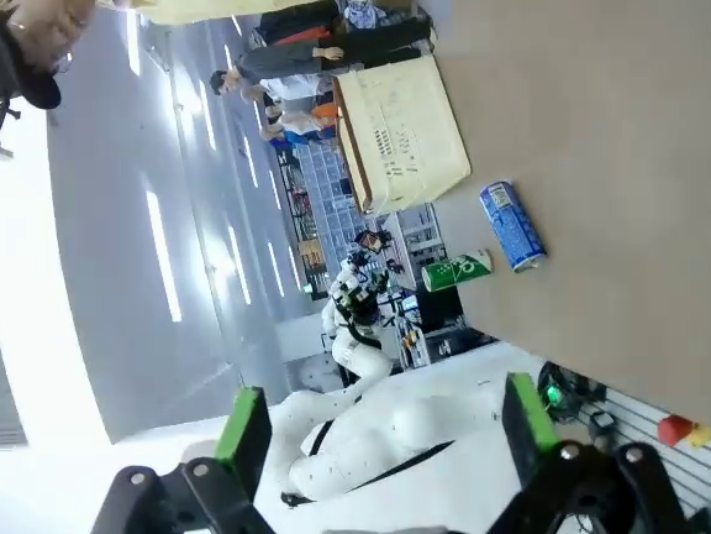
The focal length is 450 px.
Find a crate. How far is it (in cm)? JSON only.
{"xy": [403, 147], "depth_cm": 78.1}
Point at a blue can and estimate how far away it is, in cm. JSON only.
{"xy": [512, 225], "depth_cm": 58.2}
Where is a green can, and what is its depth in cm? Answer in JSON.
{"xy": [473, 265], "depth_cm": 81.4}
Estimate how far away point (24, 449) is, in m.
2.04
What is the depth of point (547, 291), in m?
0.58
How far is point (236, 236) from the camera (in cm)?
503.9
